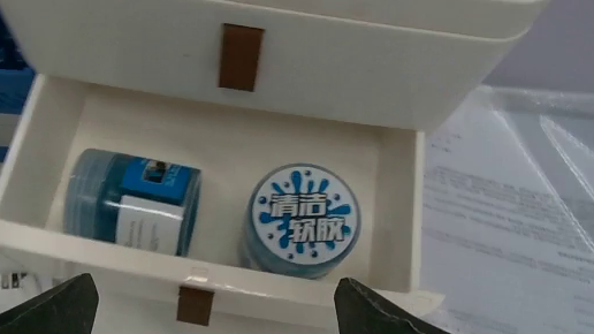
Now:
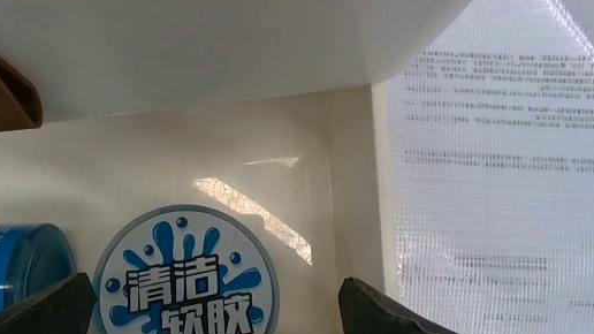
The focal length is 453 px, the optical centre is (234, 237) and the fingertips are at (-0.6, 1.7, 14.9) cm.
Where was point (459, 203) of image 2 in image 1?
[455, 272]
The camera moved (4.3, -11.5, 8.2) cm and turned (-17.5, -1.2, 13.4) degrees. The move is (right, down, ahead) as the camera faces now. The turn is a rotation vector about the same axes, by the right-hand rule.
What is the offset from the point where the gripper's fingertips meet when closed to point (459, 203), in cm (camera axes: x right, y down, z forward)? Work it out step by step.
Same point in image 1: (455, 272)
Lens distortion: small
Without the rotation = (455, 272) rotated by (17.5, 1.2, -13.4) degrees = (462, 75)
Parallax in y = 75 - 203 = -128 px
Pixels from centre = 75 - 237 = -162 px
Depth = (focal length * move down - pixels from centre * move ahead) / parallax = (453 * (-11.5) - (-162) * 8.2) / (-128) = (-5209.5 - (-1328.4)) / (-128) = -3881.1 / (-128) = 30.3 cm
Right of the camera: about 15.3 cm
Down from the camera: about -2.3 cm
From the fingertips = (right, down, depth) - fingertips = (15.3, -2.3, 30.3) - (-0.6, 1.7, 14.9) = (15.9, -4.0, 15.4) cm
Would the fingertips close on that exact spot? no
